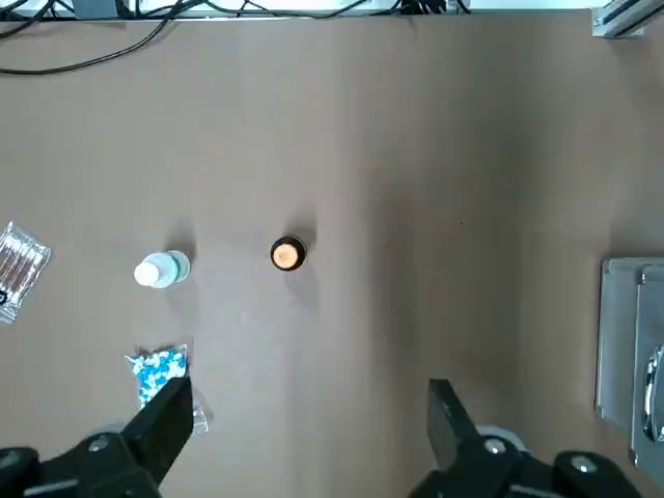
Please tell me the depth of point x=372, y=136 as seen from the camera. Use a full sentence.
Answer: The camera is separated from point x=372, y=136 by 0.584 m.
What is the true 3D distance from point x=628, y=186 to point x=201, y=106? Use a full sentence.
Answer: Measured in 3D, the distance from point x=628, y=186 to point x=201, y=106 is 0.641 m.
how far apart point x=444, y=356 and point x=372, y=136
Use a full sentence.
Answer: distance from point x=444, y=356 to point x=372, y=136 is roughly 0.344 m
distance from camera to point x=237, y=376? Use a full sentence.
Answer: In camera coordinates, point x=237, y=376 has a depth of 0.598 m.
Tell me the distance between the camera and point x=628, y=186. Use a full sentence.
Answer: The picture puts point x=628, y=186 at a depth of 0.599 m.
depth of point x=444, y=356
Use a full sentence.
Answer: The picture puts point x=444, y=356 at a depth of 0.606 m.
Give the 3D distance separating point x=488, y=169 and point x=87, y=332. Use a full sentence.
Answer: The Euclidean distance from point x=488, y=169 to point x=87, y=332 measures 0.637 m.
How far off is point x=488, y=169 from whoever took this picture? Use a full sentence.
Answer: The picture puts point x=488, y=169 at a depth of 0.592 m.
